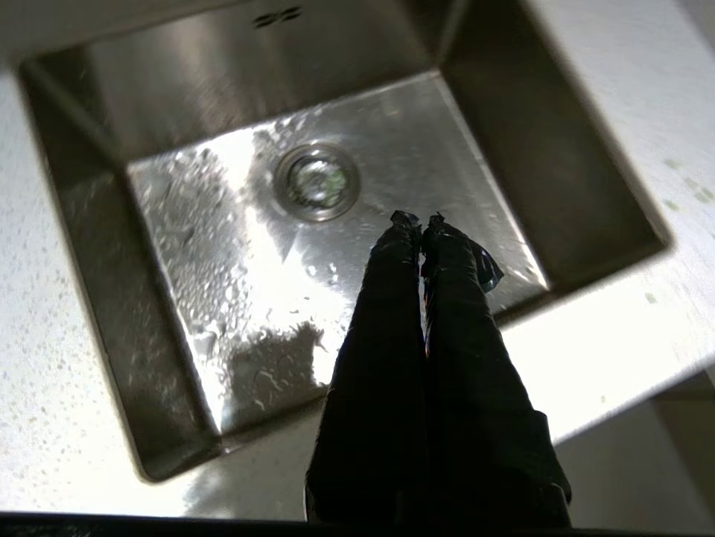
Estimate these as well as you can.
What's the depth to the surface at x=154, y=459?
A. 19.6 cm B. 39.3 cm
B.
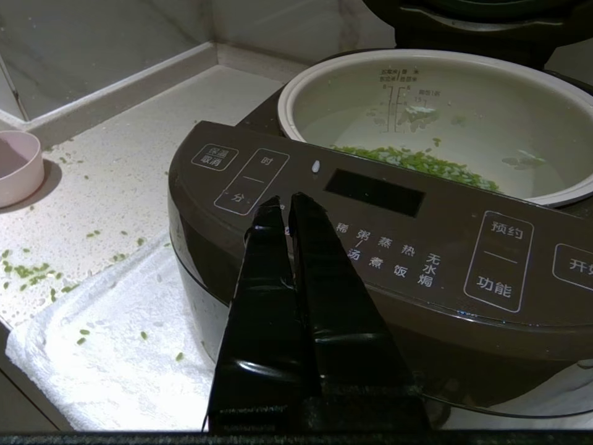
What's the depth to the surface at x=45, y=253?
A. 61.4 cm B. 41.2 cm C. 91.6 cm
B.
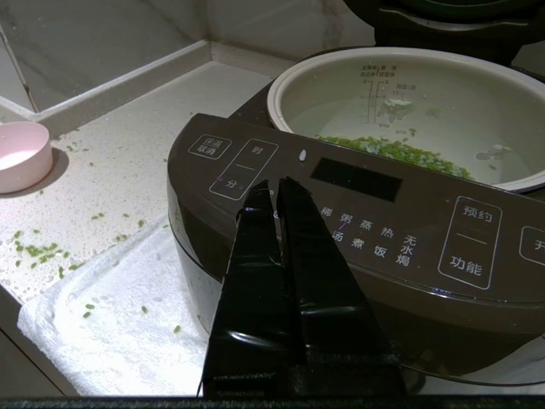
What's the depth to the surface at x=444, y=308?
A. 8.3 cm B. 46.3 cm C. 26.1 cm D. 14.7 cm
D.
